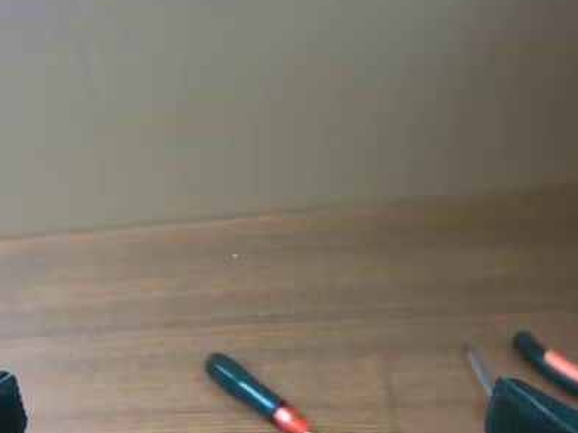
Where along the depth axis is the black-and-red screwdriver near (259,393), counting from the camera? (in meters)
roughly 0.328 meters
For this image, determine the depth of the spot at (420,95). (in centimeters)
roughly 58.4 centimeters
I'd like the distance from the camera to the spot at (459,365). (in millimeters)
roughly 363 millimeters
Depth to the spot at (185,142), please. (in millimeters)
roughly 597 millimeters
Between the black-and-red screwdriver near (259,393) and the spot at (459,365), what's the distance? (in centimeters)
roughly 15.1 centimeters
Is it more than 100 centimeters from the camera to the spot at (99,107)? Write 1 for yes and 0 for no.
0
